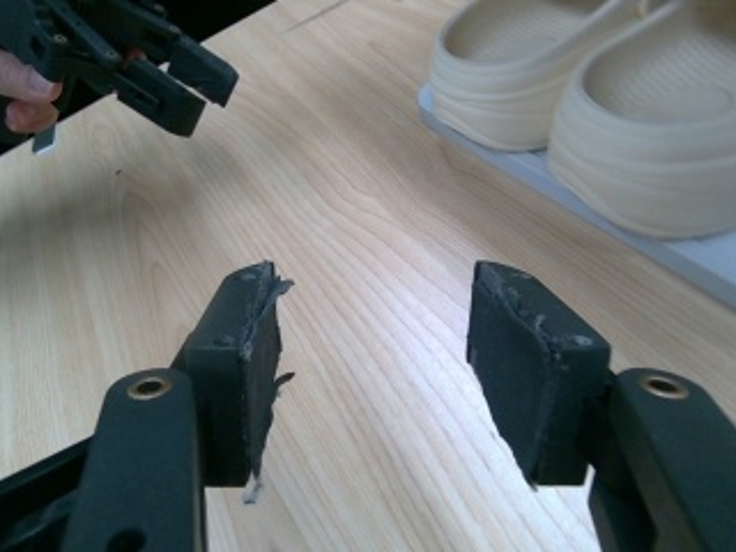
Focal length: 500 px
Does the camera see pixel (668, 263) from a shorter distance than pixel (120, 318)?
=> yep
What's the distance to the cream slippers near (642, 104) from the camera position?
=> 22.4 centimeters
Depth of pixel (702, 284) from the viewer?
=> 20.9 centimeters
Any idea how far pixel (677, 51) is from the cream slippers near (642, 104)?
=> 3.0 centimeters
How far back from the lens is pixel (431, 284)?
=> 24.5 centimeters
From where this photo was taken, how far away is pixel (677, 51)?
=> 22.8 centimeters
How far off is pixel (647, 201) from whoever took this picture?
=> 19.5 centimeters
